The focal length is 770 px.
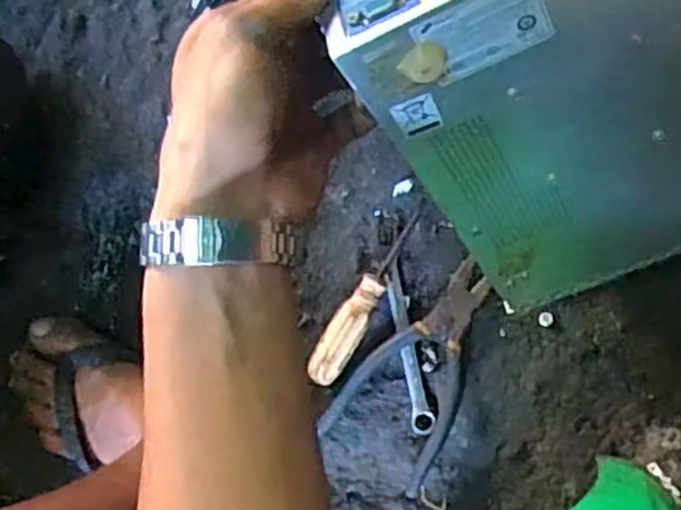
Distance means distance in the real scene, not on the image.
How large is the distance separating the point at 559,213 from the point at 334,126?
14.9 centimetres

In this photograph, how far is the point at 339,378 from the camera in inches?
24.59

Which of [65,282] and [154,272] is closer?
[154,272]

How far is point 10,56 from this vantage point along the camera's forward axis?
2.110 feet

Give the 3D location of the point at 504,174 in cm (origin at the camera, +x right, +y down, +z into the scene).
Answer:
(8.7, -4.3, 40.1)

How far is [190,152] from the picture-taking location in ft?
0.942

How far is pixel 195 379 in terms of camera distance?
0.287 meters

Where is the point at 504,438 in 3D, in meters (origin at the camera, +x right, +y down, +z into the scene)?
(0.131, 0.146, 0.617)

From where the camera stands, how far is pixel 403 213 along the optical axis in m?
0.638

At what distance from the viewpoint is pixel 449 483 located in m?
0.621

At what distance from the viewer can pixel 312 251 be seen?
0.645 m

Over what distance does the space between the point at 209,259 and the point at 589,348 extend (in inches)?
15.83

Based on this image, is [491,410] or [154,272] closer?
[154,272]

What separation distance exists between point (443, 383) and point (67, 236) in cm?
37.4

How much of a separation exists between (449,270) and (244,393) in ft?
1.186

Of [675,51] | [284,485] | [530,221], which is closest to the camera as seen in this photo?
[284,485]

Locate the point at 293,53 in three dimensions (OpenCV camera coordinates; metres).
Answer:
(-0.020, -0.084, 0.317)

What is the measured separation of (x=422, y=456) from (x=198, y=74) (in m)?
0.417

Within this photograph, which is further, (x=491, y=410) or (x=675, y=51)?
(x=491, y=410)

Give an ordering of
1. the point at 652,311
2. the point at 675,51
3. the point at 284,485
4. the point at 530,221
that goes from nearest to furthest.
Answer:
the point at 284,485 < the point at 675,51 < the point at 530,221 < the point at 652,311

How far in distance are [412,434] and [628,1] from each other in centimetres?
41.1

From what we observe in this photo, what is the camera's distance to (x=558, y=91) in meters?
0.357

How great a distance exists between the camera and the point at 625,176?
412 mm
